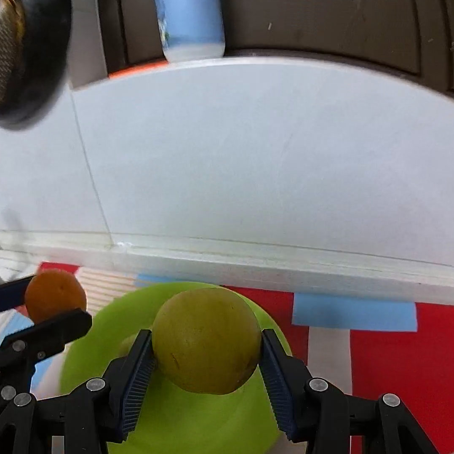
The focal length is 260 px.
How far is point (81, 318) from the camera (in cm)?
13.0
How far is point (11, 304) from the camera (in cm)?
13.2
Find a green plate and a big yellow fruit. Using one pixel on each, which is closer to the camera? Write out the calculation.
Green plate: at (189, 441), depth: about 17.4 cm
Big yellow fruit: at (206, 333), depth: about 9.4 cm
Compare the depths: 9.4 < 17.4
Closer to the camera: big yellow fruit
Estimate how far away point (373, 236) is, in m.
0.227
